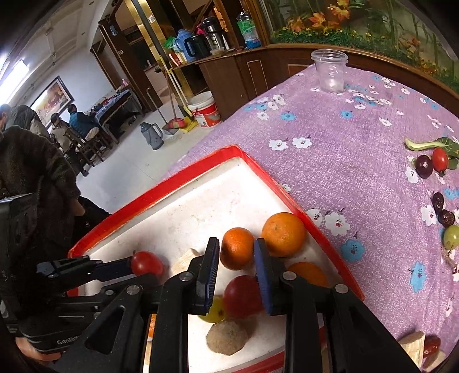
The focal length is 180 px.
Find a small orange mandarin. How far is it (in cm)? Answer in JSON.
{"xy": [237, 248], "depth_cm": 12.4}
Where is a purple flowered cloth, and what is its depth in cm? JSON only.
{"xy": [358, 160], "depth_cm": 16.9}
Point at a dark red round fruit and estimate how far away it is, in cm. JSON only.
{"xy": [242, 297], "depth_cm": 10.4}
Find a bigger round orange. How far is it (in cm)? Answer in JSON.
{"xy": [283, 234], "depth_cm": 12.3}
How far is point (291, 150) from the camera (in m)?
0.211
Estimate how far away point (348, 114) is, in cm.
22.0
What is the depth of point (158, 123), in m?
2.408
